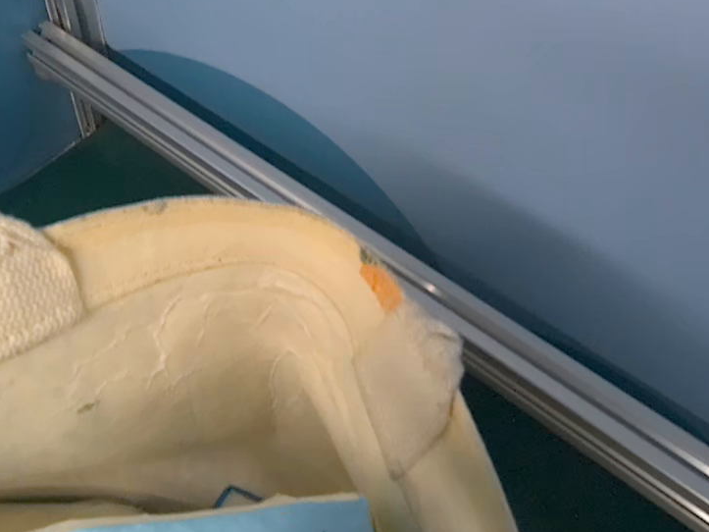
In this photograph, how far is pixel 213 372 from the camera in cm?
26.8

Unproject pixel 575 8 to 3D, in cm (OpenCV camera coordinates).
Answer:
(10.4, -11.7, 32.9)

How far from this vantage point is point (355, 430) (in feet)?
0.788

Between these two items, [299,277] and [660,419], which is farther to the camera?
[660,419]

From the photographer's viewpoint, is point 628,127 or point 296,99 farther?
point 296,99

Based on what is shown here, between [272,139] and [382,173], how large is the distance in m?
0.108

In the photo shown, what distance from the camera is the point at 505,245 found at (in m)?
0.444

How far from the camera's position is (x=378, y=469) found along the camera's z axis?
0.229 m

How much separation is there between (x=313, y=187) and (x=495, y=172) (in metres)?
0.165

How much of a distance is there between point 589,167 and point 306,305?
20.2 cm

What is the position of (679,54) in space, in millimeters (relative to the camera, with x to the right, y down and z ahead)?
(144, -90, 314)

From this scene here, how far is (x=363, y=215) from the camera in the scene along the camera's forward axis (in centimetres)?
51.4

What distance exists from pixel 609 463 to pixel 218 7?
388mm

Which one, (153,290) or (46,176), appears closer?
(153,290)

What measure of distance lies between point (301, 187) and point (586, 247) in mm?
202

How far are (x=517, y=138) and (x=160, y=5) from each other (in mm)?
311

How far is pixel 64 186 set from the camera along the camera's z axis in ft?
1.908

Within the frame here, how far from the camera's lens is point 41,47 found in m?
0.541

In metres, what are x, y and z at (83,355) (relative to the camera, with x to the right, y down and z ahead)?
(-0.100, 0.030, 0.234)

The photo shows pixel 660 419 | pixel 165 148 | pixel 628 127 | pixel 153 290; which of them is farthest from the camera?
pixel 165 148

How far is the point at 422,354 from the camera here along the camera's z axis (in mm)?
207

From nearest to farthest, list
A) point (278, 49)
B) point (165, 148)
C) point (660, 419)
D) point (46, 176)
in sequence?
point (660, 419) < point (278, 49) < point (165, 148) < point (46, 176)

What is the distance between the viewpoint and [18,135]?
0.570 metres
